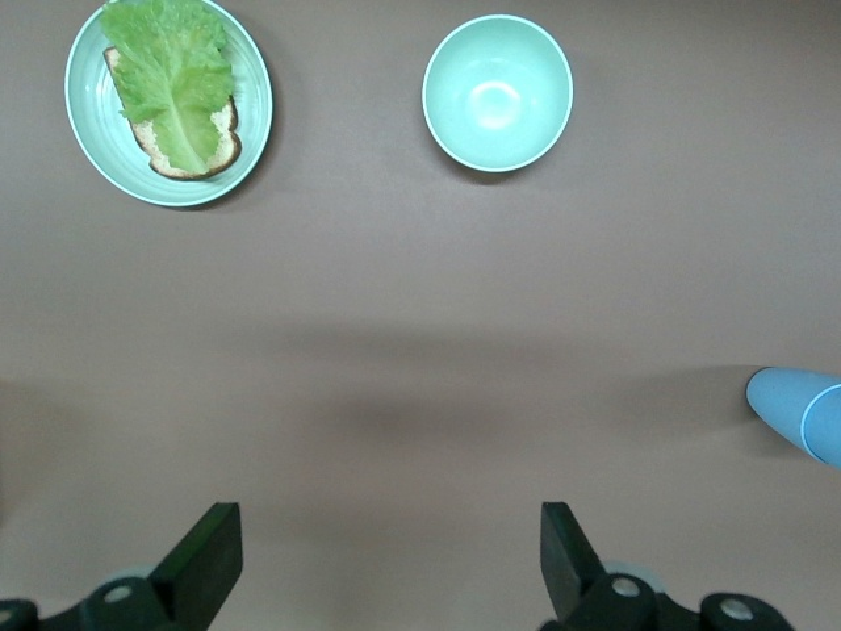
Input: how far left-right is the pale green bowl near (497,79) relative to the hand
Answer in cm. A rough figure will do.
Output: Right: 8 centimeters.
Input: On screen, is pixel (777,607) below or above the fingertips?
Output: Below.
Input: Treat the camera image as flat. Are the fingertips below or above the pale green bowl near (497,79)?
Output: Below.
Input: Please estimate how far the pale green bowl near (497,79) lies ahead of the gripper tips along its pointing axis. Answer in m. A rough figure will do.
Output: Roughly 0.35 meters.
